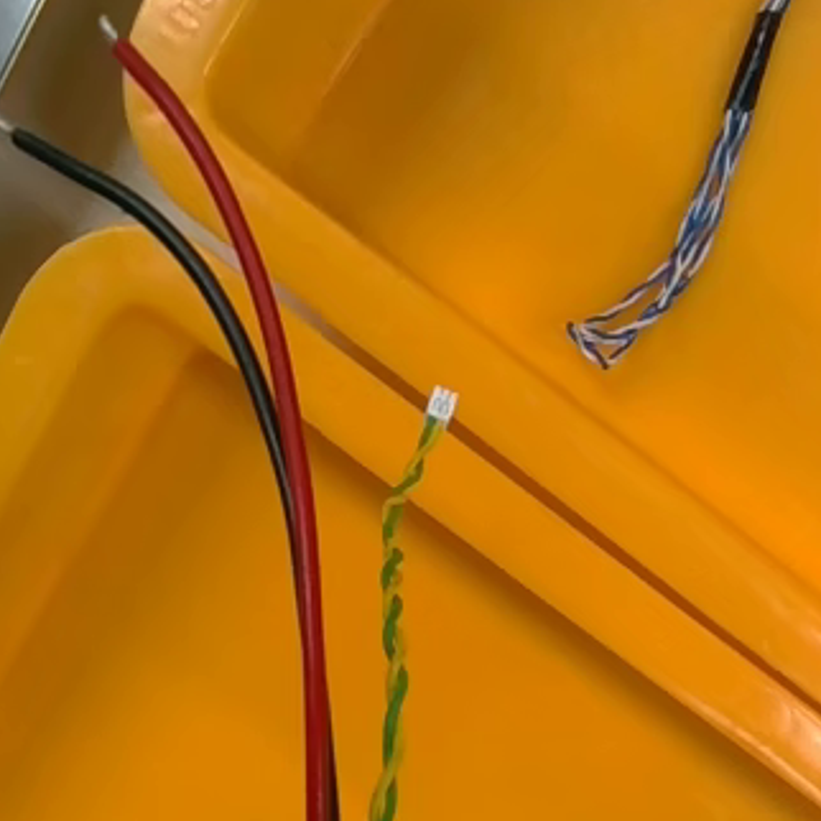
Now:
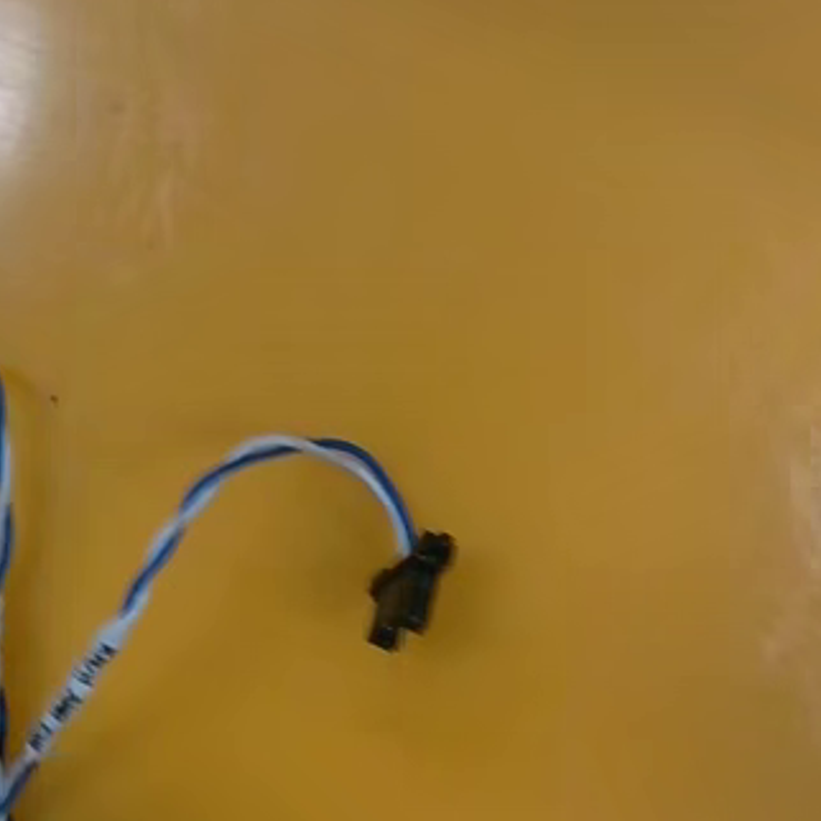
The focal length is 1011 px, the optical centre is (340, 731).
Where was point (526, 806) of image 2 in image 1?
out of view
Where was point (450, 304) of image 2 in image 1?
out of view
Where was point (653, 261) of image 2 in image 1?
out of view
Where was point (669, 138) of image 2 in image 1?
out of view
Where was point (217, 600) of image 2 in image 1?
out of view
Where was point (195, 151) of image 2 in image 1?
out of view
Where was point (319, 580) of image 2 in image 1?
out of view
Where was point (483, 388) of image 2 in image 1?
out of view
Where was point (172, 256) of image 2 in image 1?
out of view
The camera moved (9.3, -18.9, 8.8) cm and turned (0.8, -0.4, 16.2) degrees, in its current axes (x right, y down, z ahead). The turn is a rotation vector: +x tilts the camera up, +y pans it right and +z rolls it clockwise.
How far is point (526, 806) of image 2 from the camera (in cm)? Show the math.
In image 1: out of view, so can't triangulate
Estimated depth ≈ 12.8 cm
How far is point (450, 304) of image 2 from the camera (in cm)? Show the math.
In image 1: out of view, so can't triangulate
Estimated depth ≈ 10.9 cm
